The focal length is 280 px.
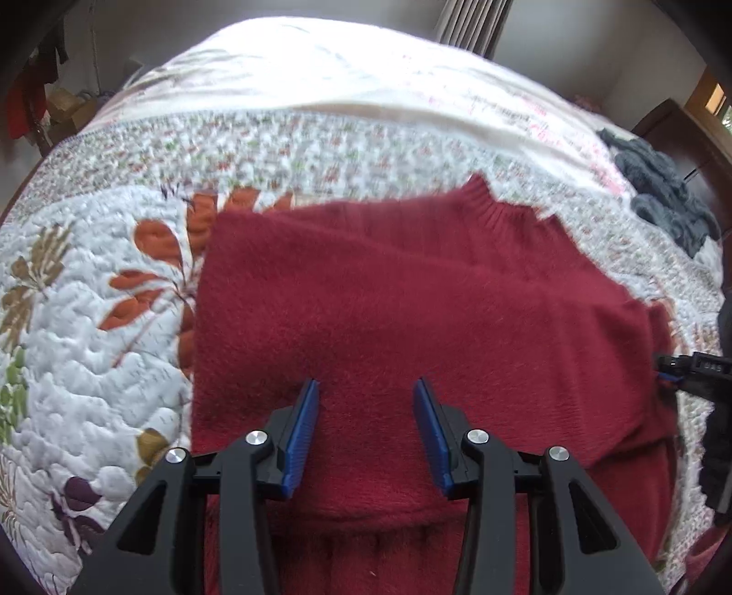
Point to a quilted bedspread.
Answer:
[92, 366]

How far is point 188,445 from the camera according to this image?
105 mm

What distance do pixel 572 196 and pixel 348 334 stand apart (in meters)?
0.417

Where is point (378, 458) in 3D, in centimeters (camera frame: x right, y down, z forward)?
(0.5, 6.4, 11.0)

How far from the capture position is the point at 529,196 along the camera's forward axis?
28.3cm

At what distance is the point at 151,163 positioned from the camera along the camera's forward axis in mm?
182

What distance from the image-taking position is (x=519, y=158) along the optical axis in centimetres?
32.8

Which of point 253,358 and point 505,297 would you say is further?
point 505,297

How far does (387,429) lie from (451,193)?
0.635ft

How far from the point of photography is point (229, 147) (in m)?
0.215

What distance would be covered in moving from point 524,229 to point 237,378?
258 millimetres

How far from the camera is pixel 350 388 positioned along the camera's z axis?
124mm

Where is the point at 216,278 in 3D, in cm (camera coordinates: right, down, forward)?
(-8.1, -1.8, 13.6)

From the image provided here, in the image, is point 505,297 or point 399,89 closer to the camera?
point 505,297

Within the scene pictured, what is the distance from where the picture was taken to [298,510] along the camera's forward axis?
9.5 cm

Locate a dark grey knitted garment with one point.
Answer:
(663,196)

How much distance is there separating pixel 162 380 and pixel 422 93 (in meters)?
0.521

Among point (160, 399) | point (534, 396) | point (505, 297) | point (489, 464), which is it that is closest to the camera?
point (489, 464)

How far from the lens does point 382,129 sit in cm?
28.2

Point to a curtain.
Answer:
(471, 23)
